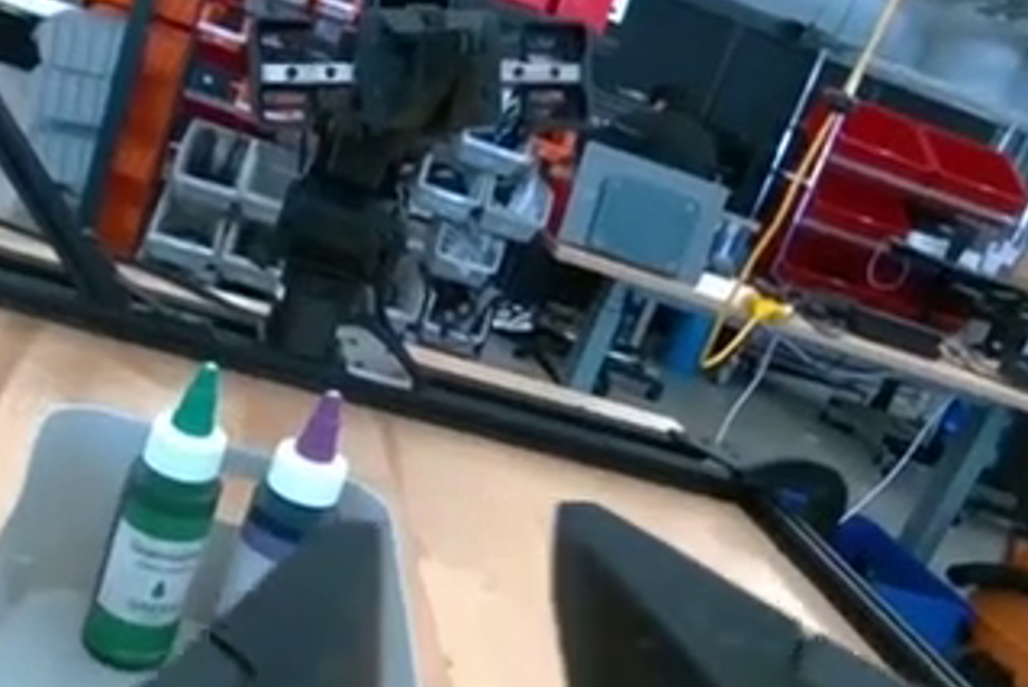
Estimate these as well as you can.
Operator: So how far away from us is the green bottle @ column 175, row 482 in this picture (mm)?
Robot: around 365 millimeters
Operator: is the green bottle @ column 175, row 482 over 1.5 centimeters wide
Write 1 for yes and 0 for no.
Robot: 1
